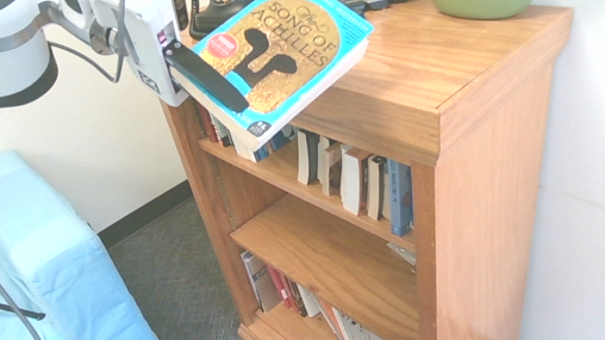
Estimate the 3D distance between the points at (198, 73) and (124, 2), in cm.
10.0
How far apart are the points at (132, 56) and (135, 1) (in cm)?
13.8
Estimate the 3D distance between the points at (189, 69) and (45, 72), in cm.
19.7
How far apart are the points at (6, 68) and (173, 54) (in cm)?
18.6
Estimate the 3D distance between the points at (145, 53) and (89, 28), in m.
0.06
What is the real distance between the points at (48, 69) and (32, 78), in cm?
2.4
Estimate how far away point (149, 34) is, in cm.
46.0
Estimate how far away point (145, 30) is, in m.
0.45
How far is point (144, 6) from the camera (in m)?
0.43
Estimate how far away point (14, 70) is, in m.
0.52
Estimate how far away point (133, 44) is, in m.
0.51
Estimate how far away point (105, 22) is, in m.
0.49
